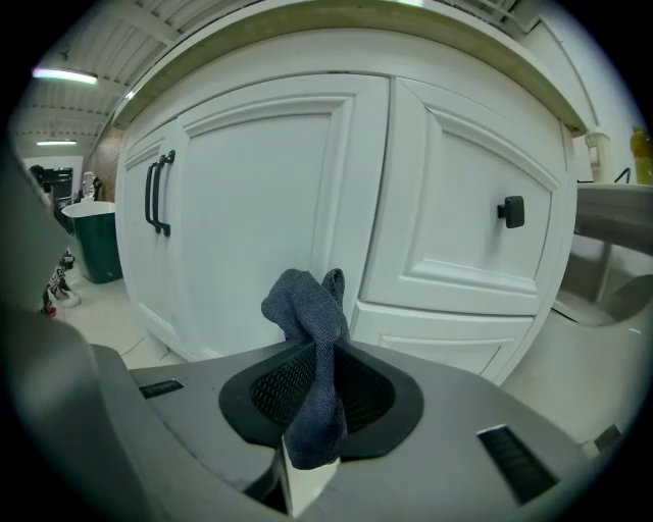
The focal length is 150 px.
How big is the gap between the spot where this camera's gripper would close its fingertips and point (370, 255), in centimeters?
7.9

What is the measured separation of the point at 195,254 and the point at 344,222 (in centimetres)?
19.8

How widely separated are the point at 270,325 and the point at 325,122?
22.7cm

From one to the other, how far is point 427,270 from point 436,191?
0.239 ft

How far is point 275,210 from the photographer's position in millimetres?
140

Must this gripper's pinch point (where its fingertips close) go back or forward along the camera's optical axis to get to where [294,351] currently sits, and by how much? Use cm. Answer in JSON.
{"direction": "back", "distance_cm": 2.5}

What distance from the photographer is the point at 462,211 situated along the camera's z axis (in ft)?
0.364

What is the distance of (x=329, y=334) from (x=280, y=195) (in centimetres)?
12.7

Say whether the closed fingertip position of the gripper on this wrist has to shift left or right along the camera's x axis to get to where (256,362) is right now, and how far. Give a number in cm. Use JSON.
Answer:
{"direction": "left", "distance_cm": 2.8}

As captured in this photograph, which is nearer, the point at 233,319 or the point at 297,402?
the point at 297,402

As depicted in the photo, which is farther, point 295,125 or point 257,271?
point 257,271

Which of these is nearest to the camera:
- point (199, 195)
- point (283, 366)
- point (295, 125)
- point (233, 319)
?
point (283, 366)

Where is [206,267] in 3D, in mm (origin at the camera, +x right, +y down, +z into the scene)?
(-157, 11, 173)

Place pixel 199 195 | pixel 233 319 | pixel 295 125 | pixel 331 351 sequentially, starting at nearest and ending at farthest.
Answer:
pixel 331 351 < pixel 295 125 < pixel 199 195 < pixel 233 319

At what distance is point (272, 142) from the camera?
0.123 metres

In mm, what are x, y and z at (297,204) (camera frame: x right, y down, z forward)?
(-26, -51, 136)

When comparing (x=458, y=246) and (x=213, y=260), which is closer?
(x=458, y=246)

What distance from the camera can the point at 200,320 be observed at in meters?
0.206

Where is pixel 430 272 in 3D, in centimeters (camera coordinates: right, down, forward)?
(9.9, 1.3, 13.0)

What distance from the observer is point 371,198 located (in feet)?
0.403

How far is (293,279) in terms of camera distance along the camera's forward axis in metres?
0.114

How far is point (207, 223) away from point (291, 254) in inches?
4.55

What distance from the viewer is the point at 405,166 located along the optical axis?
110 mm

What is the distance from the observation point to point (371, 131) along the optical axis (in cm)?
10.7

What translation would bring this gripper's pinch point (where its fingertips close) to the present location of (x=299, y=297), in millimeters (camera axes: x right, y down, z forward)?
(-12, -26, 2)

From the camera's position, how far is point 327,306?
0.108m

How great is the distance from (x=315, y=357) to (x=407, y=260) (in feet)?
0.363
